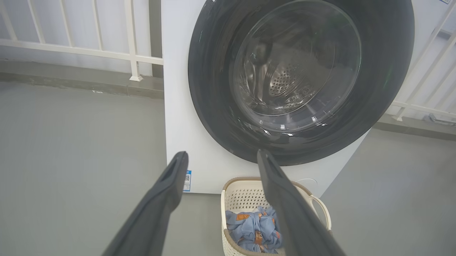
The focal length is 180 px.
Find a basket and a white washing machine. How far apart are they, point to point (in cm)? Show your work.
Basket: pixel (243, 197), depth ≈ 57.6 cm
White washing machine: pixel (285, 70), depth ≈ 44.7 cm
Gap in the image plane ≈ 39.2 cm
Depth gap = 57.6 − 44.7 = 12.9 cm
Straight-line distance = √(gap in the image plane² + depth gap²) = √(39.2² + 12.9²) = 41.3 cm
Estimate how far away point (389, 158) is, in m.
1.047
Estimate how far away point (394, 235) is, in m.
0.605
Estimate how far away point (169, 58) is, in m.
0.363
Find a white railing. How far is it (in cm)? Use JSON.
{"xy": [132, 57], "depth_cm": 105.7}
